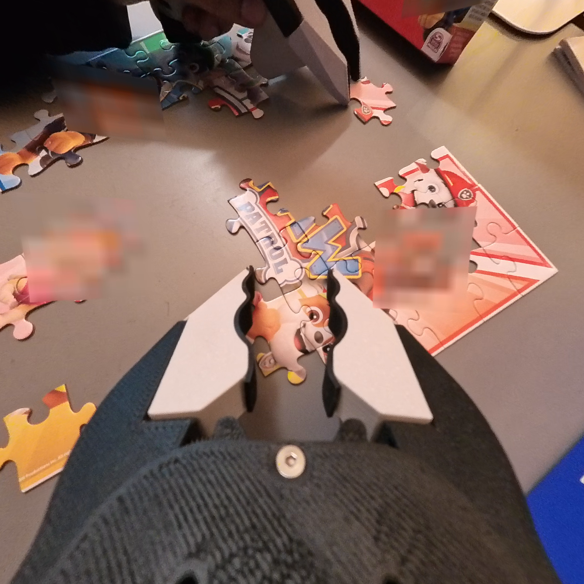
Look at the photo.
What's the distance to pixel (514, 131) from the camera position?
It's 19.4 centimeters away.
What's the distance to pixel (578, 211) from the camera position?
It's 17.5 centimeters away.
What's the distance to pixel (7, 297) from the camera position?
It's 14.7 centimeters away.
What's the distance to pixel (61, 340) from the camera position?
It's 14.2 centimeters away.
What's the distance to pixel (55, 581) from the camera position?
It's 3.7 centimeters away.
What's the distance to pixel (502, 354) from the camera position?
It's 14.7 centimeters away.
